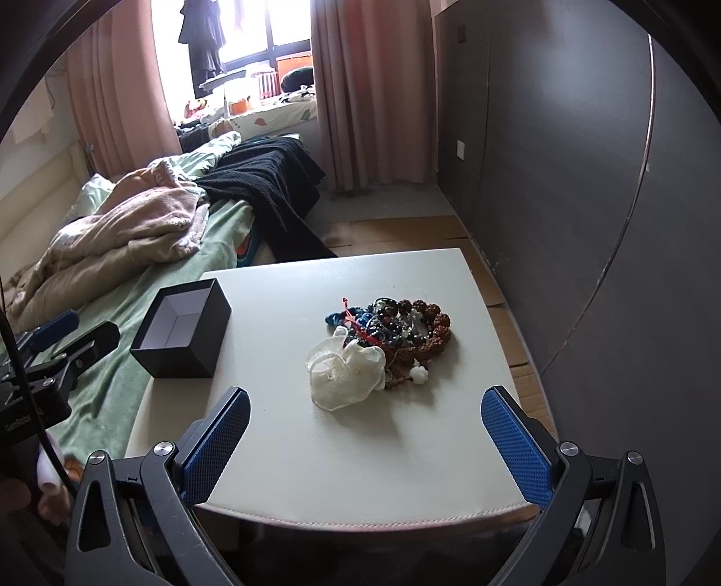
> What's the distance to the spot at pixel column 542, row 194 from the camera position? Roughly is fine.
59 cm, roughly.
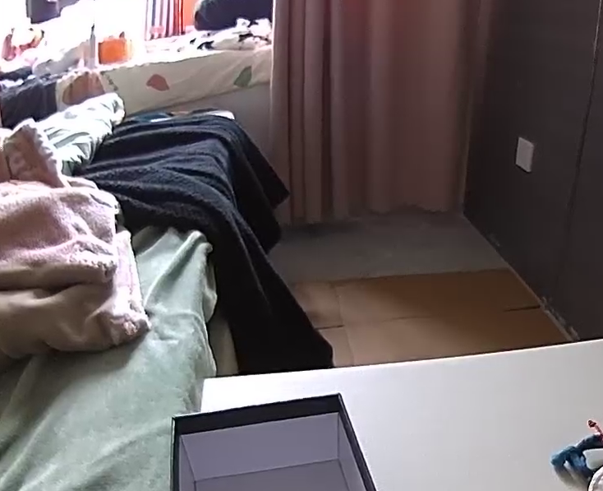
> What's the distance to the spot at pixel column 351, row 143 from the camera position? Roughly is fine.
164 cm, roughly.
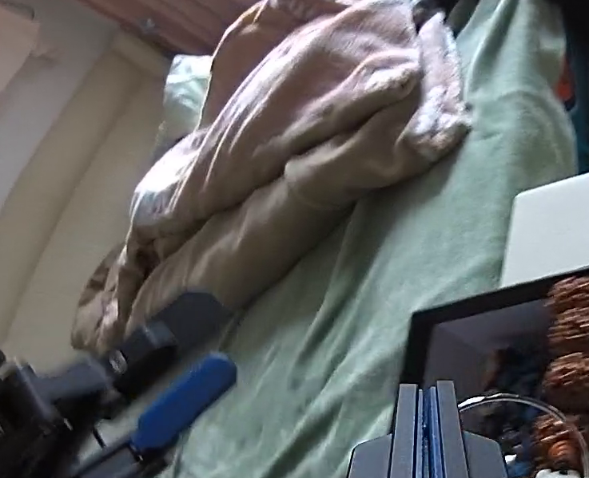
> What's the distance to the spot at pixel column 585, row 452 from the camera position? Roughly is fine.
11 cm, roughly.
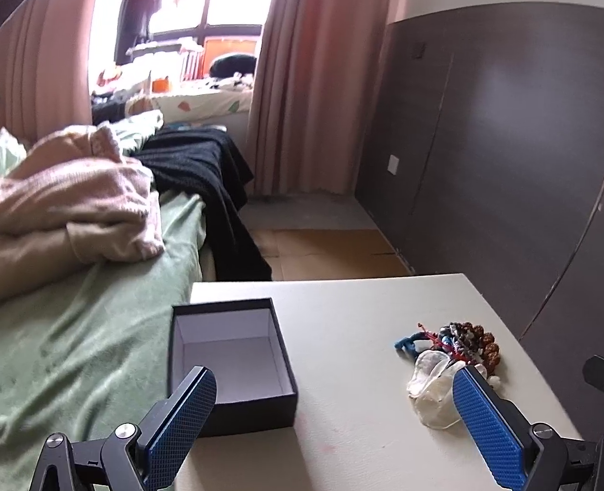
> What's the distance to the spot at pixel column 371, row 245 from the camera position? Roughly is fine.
138 cm, roughly.
